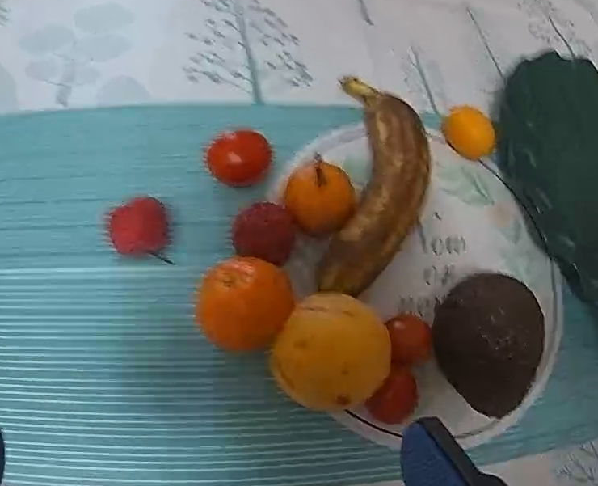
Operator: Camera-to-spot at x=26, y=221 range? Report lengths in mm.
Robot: 254 millimeters.
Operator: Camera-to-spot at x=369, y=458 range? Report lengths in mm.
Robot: 239 millimeters.
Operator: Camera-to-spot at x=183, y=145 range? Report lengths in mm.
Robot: 292 millimeters.
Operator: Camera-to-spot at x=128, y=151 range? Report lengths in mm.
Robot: 284 millimeters.
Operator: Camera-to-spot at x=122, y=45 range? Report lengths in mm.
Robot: 320 millimeters.
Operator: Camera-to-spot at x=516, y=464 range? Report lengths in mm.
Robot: 251 millimeters.
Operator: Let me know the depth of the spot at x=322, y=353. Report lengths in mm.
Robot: 209 millimeters.
